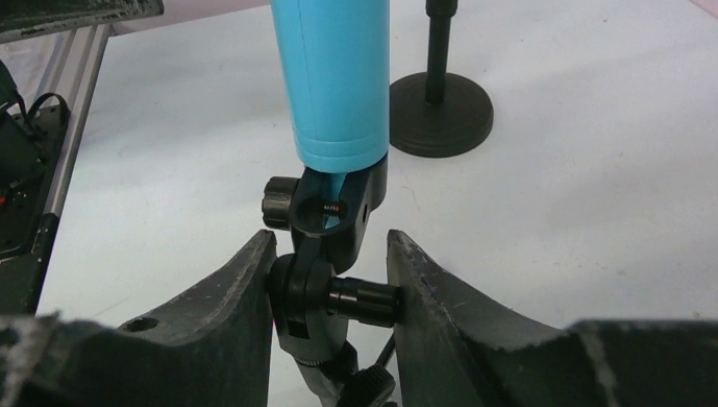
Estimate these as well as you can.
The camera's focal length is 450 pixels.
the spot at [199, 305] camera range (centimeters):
8.4
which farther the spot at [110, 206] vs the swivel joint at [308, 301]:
spot at [110, 206]
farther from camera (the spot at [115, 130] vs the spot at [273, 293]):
spot at [115, 130]
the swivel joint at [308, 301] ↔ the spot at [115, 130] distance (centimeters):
43.4
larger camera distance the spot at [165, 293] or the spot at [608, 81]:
spot at [608, 81]
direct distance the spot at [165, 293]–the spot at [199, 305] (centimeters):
28.2
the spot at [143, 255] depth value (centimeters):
35.8
